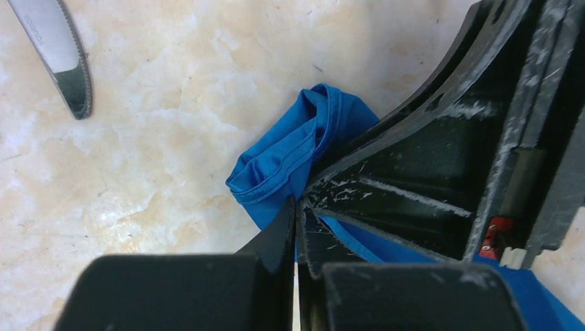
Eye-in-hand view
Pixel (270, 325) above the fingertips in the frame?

No.

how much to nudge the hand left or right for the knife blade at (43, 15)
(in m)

0.134 m left.

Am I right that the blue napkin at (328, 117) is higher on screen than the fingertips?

Yes.

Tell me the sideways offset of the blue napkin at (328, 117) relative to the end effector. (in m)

0.016 m right.

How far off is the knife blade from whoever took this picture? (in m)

About 0.155 m.

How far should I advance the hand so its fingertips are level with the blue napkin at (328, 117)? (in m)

About 0.035 m.

